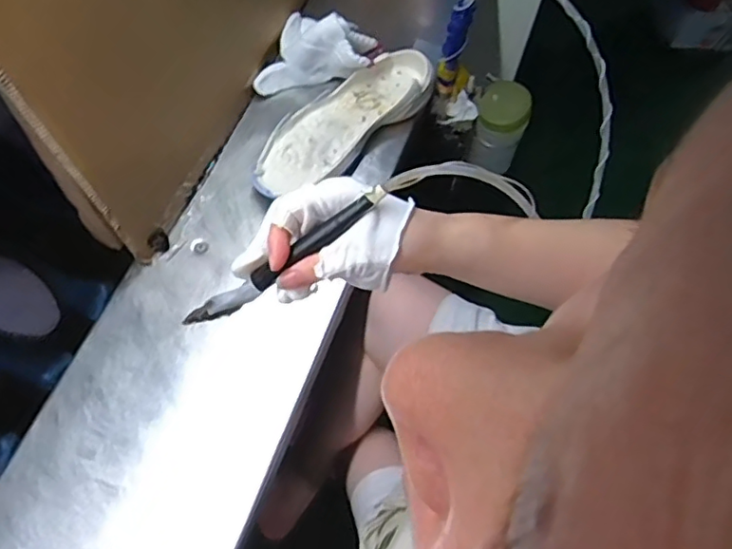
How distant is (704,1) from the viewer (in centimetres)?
215.2

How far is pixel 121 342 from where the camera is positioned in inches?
24.71

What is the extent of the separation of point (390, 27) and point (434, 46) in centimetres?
19.0

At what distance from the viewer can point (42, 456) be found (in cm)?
56.9

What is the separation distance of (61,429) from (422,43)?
2.280 ft

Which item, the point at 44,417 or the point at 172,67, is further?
the point at 172,67

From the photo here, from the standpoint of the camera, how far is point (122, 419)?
591 mm

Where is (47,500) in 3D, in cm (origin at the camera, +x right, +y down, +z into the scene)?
(-30.0, 21.3, 55.3)

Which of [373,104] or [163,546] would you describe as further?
[373,104]

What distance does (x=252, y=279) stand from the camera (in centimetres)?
40.8

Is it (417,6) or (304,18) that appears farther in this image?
(417,6)

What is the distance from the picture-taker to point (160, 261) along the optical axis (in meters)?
0.67

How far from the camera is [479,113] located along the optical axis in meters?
0.85

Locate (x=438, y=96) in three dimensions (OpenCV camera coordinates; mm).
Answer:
(102, -252, 824)

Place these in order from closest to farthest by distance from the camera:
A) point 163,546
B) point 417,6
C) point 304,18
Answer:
1. point 163,546
2. point 304,18
3. point 417,6

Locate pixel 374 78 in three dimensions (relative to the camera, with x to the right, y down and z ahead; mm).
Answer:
(11, -262, 780)

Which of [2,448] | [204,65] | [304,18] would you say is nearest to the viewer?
[2,448]

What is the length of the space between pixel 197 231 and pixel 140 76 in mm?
181

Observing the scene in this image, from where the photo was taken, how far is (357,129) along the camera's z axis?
74.4 cm

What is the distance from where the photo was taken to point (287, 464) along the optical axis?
34.06 inches

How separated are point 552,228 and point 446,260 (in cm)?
8.6

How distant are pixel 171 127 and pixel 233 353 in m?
0.28

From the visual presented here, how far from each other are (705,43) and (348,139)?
5.706 ft
